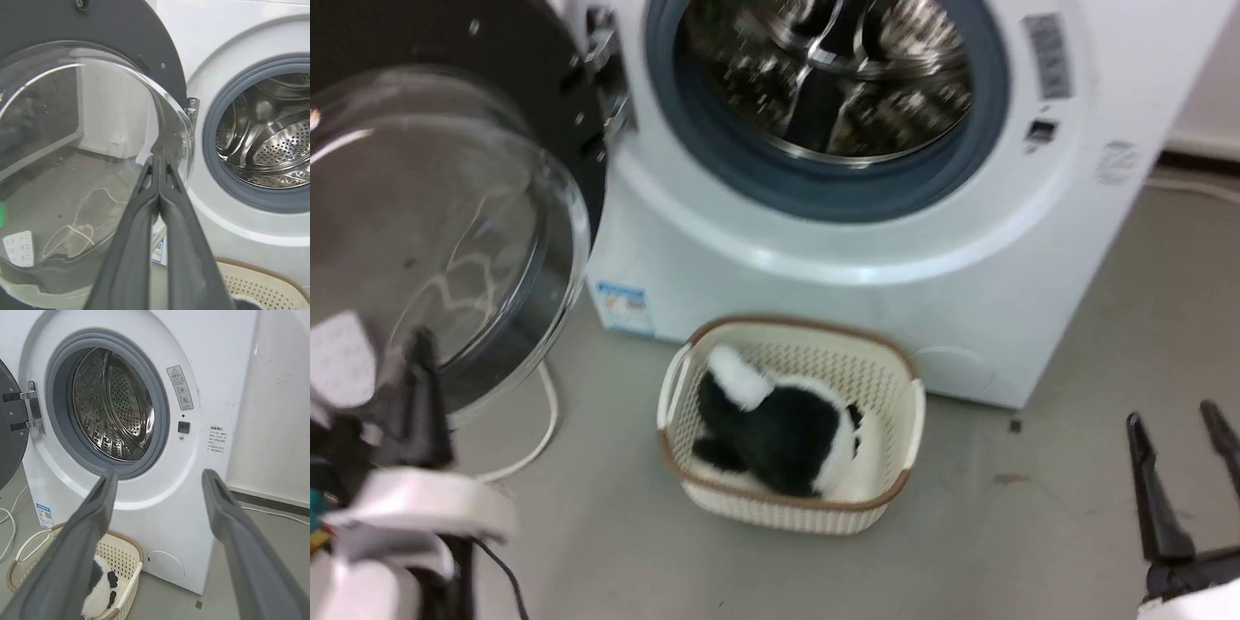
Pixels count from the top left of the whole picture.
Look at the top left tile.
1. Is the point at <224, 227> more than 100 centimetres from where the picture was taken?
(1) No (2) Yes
(1)
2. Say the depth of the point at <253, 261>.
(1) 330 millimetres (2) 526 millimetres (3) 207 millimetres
(2)
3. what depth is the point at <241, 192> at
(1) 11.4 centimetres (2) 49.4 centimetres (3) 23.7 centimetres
(2)
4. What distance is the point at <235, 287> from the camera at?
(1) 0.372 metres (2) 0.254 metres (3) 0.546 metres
(3)
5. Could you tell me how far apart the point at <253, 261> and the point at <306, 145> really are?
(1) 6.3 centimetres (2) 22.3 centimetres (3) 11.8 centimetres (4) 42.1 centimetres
(4)
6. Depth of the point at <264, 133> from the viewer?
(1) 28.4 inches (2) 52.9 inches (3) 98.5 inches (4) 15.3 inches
(1)
